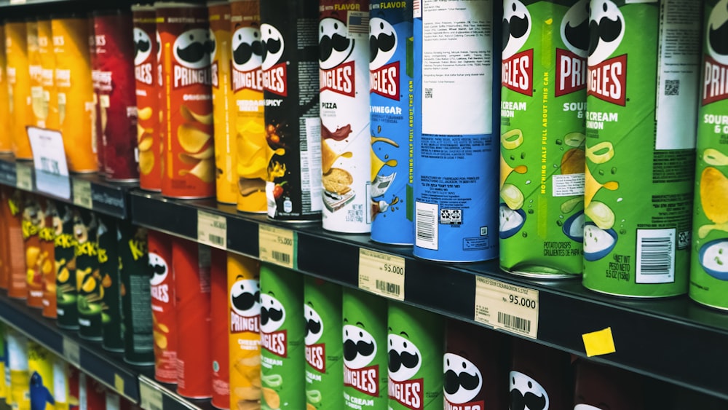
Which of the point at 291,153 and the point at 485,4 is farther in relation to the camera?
the point at 291,153

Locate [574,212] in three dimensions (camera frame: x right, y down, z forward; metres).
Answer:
(0.25, 0.01, 0.87)

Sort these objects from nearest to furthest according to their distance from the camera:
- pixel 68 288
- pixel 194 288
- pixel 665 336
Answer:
pixel 665 336 < pixel 194 288 < pixel 68 288

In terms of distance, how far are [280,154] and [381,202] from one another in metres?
0.25

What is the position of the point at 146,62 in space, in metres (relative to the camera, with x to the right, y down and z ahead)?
(-0.47, -0.31, 1.61)

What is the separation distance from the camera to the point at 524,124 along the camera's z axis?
0.86 m

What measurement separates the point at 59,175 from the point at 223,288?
2.40 feet

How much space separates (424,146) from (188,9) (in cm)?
75

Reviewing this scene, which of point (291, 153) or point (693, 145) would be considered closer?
point (693, 145)

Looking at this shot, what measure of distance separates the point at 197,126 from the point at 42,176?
727mm

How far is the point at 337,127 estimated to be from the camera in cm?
115

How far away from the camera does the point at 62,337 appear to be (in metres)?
2.04

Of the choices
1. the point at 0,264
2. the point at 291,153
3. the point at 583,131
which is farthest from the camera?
the point at 0,264

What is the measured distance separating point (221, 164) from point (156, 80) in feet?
0.96

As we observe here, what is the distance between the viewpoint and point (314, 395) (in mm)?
1245

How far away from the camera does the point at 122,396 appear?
1963mm

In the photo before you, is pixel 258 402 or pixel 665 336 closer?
pixel 665 336

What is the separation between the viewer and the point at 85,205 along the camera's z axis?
1815 millimetres

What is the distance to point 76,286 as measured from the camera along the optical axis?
2045 mm

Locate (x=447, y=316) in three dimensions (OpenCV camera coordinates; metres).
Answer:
(0.11, 0.15, 0.99)

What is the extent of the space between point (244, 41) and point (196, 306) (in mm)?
577

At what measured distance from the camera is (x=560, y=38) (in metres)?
0.83

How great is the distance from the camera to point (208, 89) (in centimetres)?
152
